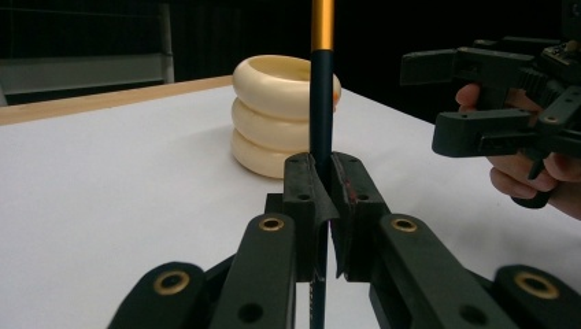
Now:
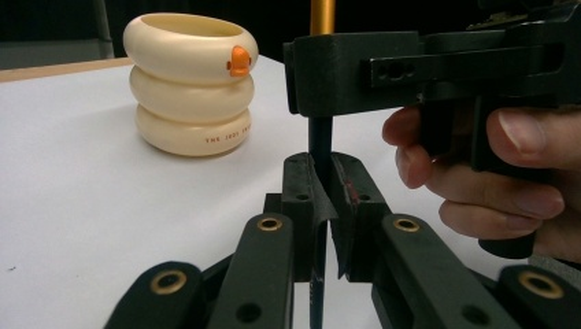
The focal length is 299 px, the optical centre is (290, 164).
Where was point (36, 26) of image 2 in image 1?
[112, 44]
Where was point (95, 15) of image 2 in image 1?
[160, 33]
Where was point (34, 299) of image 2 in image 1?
hidden
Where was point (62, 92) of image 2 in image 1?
[161, 114]
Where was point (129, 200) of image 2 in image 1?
[231, 214]
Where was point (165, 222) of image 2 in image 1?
hidden
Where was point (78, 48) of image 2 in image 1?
[144, 62]
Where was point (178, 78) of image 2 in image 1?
[274, 114]
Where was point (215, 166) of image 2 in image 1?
hidden
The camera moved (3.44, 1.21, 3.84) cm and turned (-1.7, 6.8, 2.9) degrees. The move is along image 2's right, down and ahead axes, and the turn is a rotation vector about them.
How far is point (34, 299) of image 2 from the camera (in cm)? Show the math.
Match in image 1: hidden, so can't triangulate
Estimated depth ≈ 14.2 cm
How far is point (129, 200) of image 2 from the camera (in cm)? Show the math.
Match in image 1: (231, 214)
Lens distortion: small
With the camera's turn undone = (231, 214) rotated by (1.7, -6.8, -2.9) degrees = (196, 210)
Parallax in x = 196 − 129 = 67 px
Pixels from centre = 196 − 290 = -94 px
Depth = (focal length × move right − pixels from centre × move ahead) ÷ parallax = (299 × 3.44 − (-94) × 3.84) ÷ 67 = (1028.56 − (-360.96)) ÷ 67 = 1389.52 ÷ 67 = 20.7 cm
